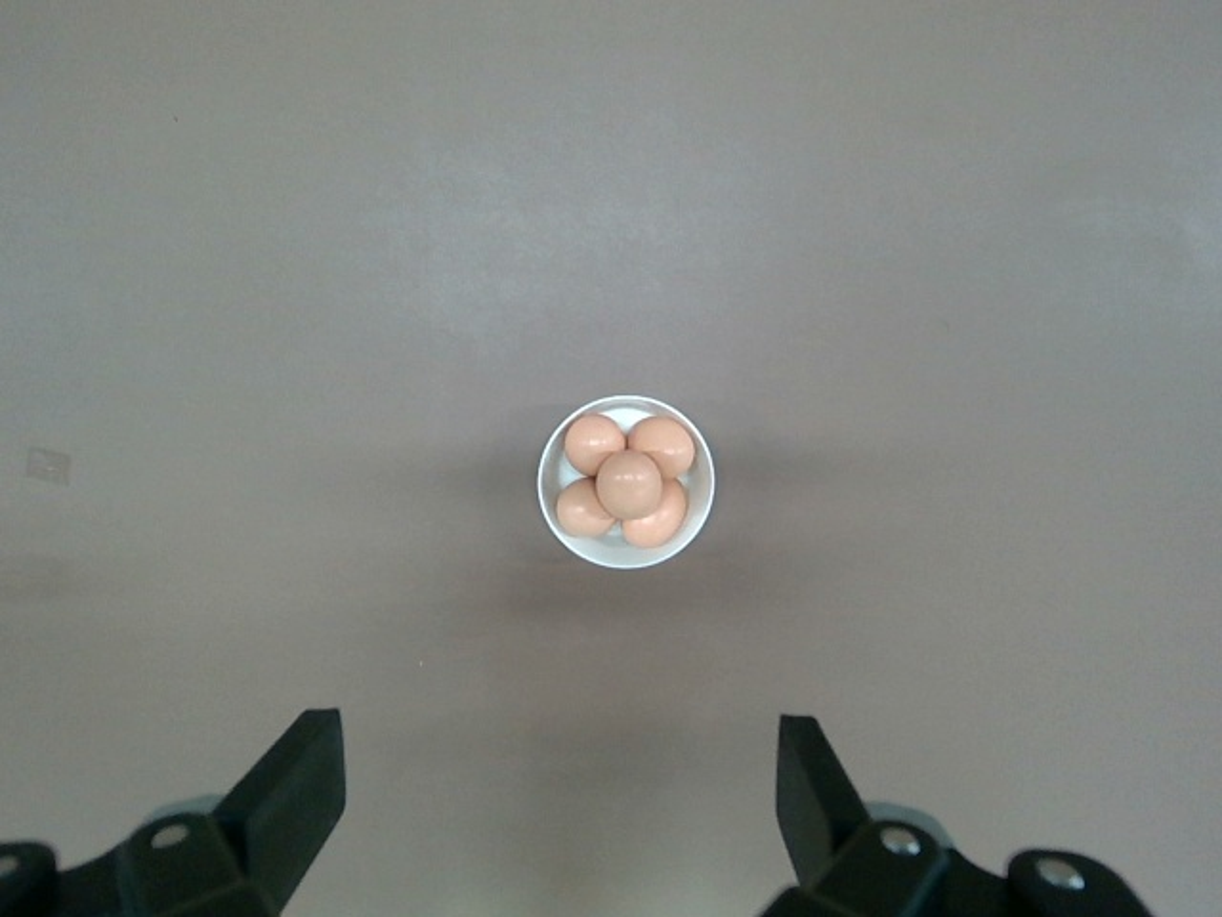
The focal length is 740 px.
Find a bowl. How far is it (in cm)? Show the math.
Pixel: (613, 553)
Edges: (537, 482), (715, 482)
Apparent size = 715 - 537 = 178 px
True size: about 12.2 cm
Depth = focal length * true size / apparent size = 740 * 12.2 / 178 = 50.7 cm
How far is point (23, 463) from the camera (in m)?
0.528
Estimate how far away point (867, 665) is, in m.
0.586
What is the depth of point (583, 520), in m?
0.501
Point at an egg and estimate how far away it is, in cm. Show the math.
Pixel: (631, 478)
Edges: (629, 449), (629, 518)
Apparent size = 518 - 449 = 69 px
True size: about 4.6 cm
Depth = focal length * true size / apparent size = 740 * 4.6 / 69 = 49.3 cm
